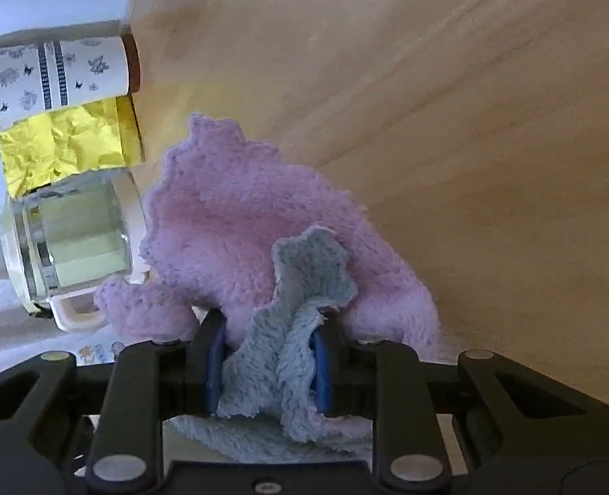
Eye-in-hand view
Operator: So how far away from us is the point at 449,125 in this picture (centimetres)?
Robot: 13.0 cm
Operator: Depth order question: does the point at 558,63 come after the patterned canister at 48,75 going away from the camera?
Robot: no
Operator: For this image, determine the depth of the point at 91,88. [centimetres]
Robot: 45.5 cm
